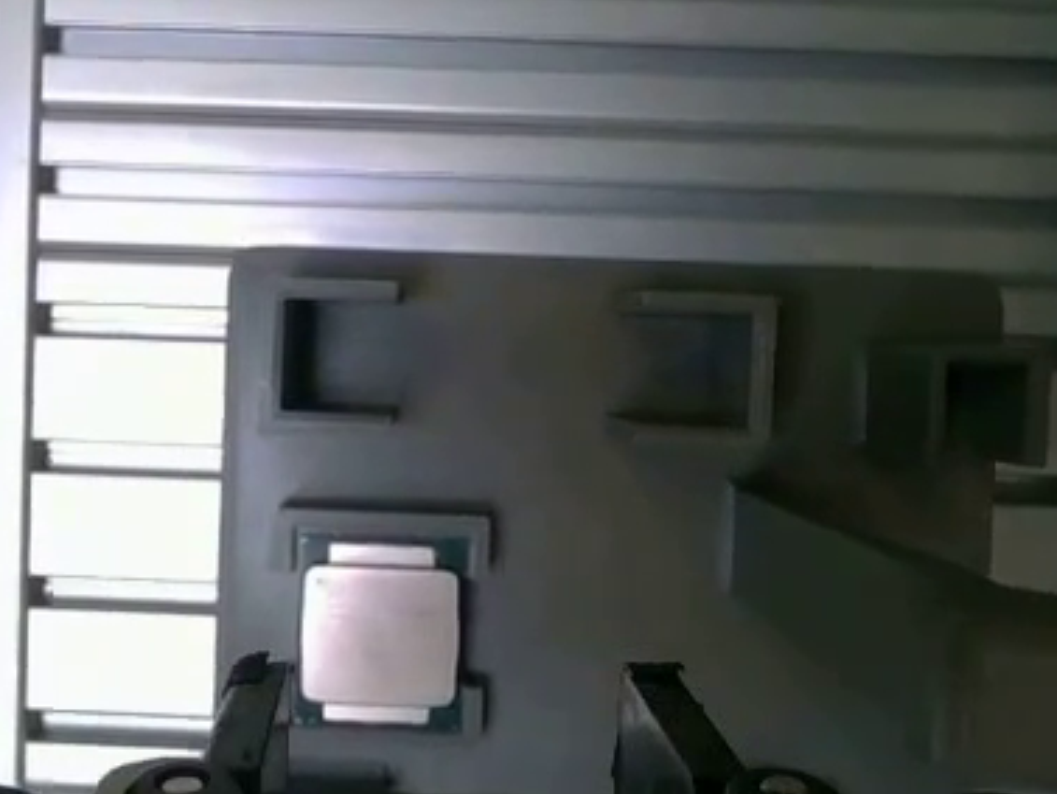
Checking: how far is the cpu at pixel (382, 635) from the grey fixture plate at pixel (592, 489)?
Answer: 3 inches.
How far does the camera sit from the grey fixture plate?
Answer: 12 inches.
